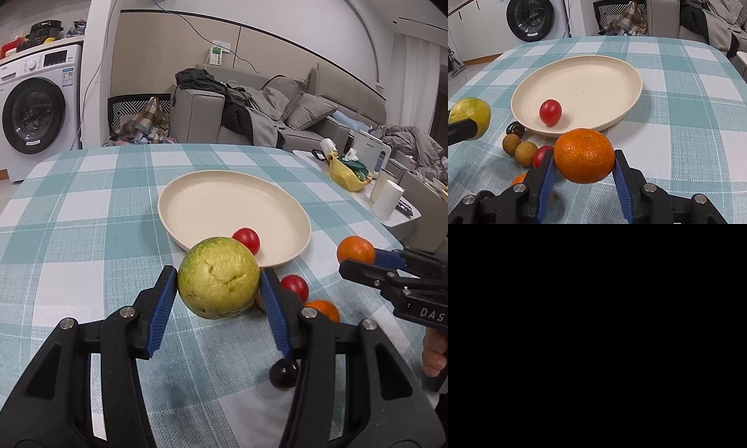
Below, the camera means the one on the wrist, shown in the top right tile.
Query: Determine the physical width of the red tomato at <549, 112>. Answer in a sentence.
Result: In reality, the red tomato at <549, 112> is 3.3cm wide.
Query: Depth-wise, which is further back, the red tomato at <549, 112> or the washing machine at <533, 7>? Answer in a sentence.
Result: Between the red tomato at <549, 112> and the washing machine at <533, 7>, the greater distance from the camera belongs to the washing machine.
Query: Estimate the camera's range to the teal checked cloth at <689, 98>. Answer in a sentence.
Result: Looking through the camera, the teal checked cloth at <689, 98> is about 23.6cm away.
